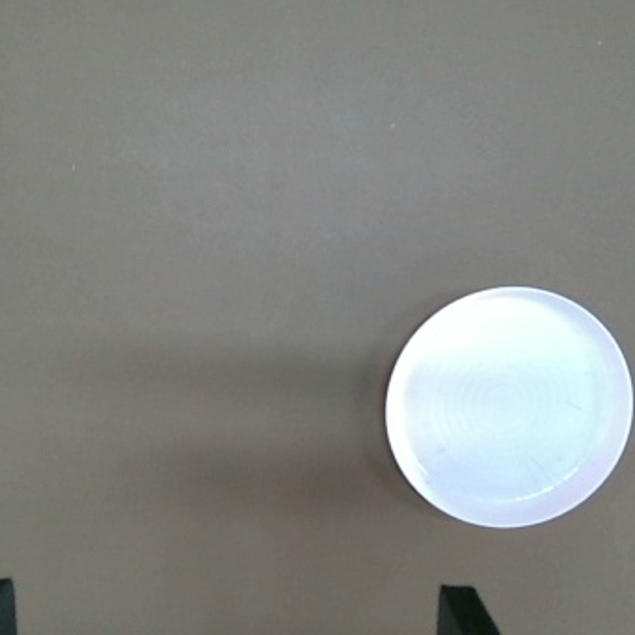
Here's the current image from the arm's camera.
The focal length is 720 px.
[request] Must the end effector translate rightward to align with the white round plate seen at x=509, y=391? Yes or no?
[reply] yes
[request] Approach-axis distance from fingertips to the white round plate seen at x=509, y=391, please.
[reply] approx. 38.6 cm
